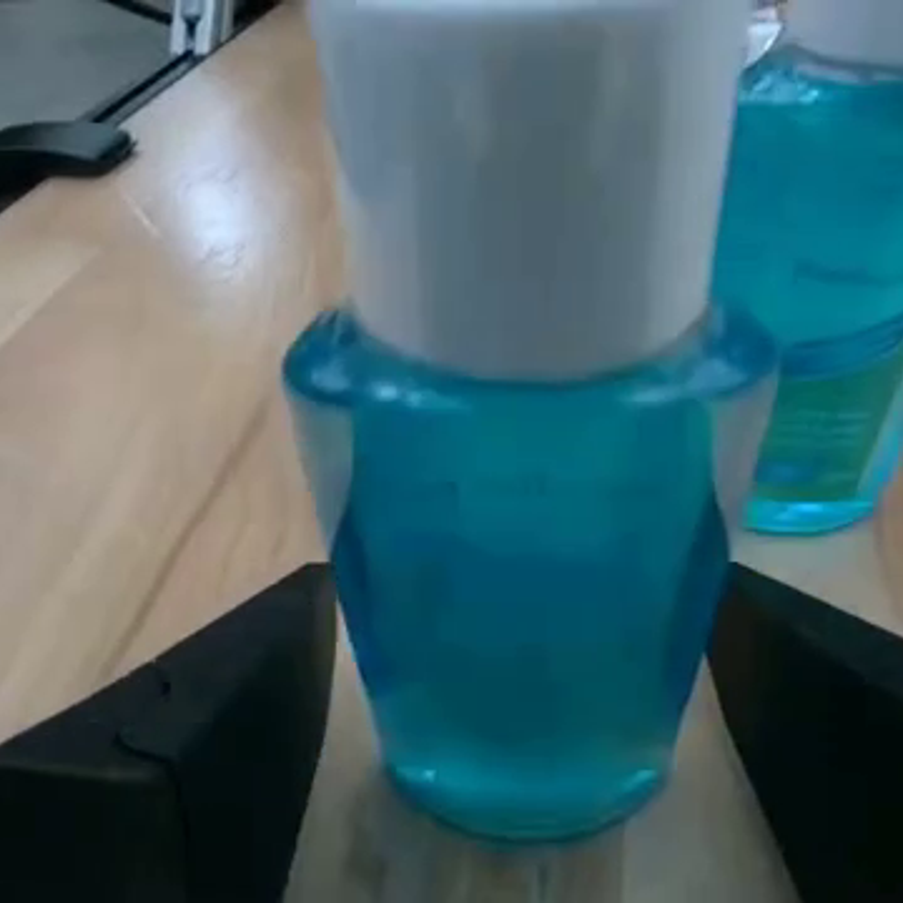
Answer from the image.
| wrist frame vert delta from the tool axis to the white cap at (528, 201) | Up 5.2 cm |
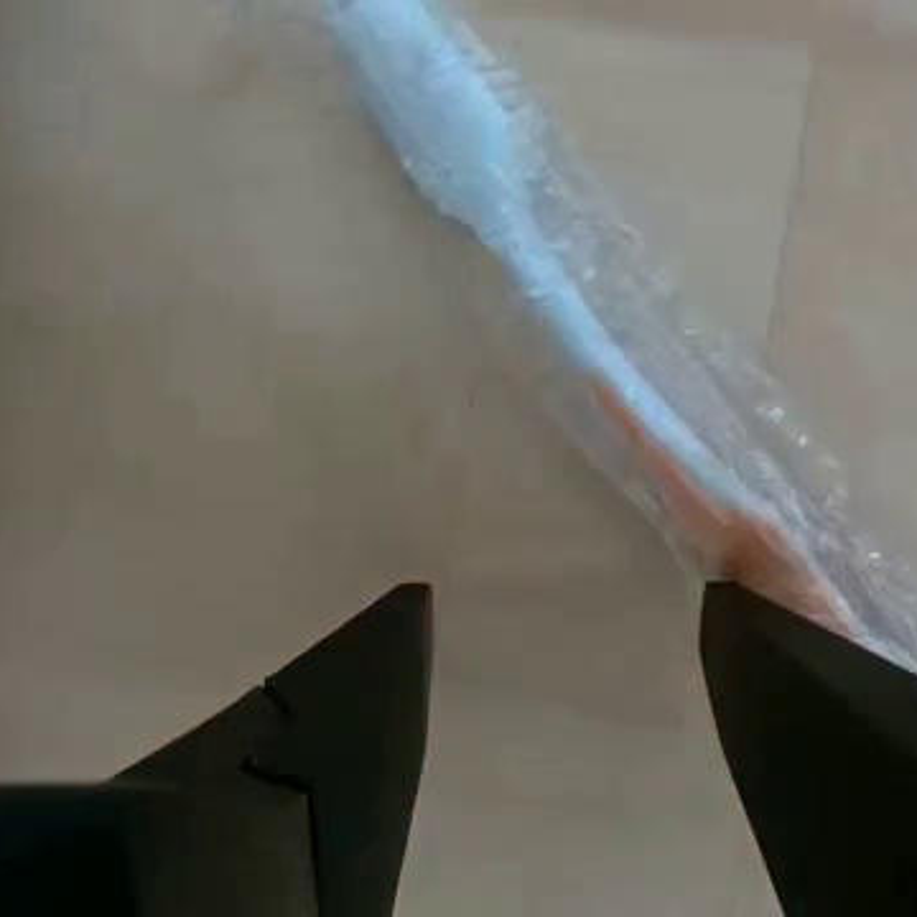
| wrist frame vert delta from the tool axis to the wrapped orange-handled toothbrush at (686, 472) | Up 1.4 cm |
